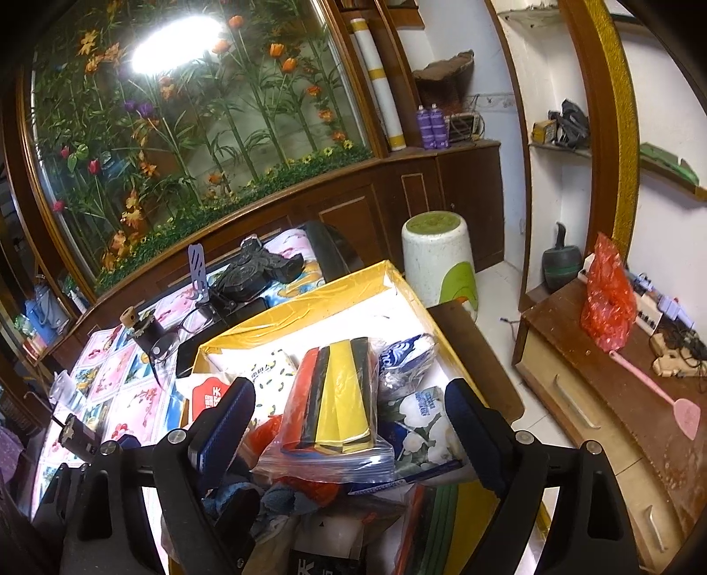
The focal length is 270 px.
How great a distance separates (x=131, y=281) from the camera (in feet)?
3.583

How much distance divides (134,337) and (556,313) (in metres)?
1.065

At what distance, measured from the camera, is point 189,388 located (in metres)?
0.213

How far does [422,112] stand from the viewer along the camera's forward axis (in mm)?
986

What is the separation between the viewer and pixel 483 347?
531mm

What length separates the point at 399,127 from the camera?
47.87 inches

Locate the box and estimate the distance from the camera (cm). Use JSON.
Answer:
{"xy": [309, 310], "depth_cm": 28.1}

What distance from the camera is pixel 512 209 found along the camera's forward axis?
48.04 inches

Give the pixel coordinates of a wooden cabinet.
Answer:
(597, 398)

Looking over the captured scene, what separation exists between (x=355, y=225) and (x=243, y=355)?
113.9cm

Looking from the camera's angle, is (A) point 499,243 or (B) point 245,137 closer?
(B) point 245,137

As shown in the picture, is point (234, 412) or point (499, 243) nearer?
point (234, 412)

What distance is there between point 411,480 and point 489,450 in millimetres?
81

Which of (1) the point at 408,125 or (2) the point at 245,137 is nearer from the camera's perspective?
(2) the point at 245,137

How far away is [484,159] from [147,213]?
67.53 inches

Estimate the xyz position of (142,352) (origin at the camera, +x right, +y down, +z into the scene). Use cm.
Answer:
(-39.7, 9.0, 40.6)

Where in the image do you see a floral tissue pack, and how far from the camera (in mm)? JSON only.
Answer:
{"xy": [424, 429], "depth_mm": 142}

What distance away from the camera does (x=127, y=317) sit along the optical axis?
334 millimetres

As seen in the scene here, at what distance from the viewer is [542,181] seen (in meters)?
0.758

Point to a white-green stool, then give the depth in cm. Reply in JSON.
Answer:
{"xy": [438, 261], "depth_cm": 100.8}

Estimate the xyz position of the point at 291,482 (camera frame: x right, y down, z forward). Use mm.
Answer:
(-30, 91, 117)
